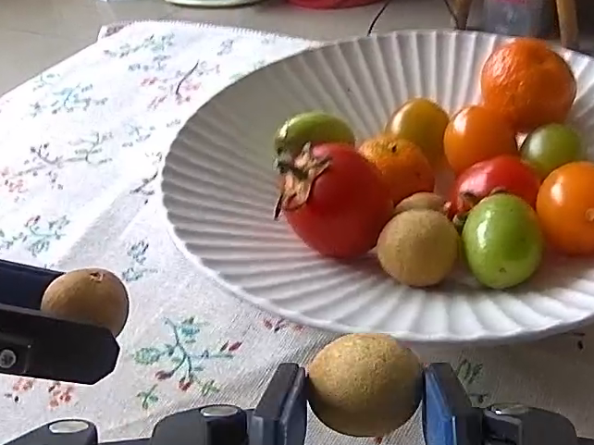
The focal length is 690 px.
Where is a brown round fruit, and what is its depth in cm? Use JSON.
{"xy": [88, 296], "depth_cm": 18.4}
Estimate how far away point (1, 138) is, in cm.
36.6
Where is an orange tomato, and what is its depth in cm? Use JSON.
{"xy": [581, 208], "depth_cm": 21.0}
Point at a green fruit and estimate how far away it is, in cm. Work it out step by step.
Position in the image: (499, 238)
Endpoints: (488, 197), (516, 285)
Size in the image = √((516 − 488)² + (285 − 197)²) = 92 px
Actual size ≈ 2.9 cm
Depth = focal length × actual size ÷ size in the image = 690 × 2.9 ÷ 92 = 21.8 cm
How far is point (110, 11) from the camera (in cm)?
147.1
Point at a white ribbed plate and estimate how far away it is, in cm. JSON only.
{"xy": [216, 171], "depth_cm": 26.0}
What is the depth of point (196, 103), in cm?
37.6
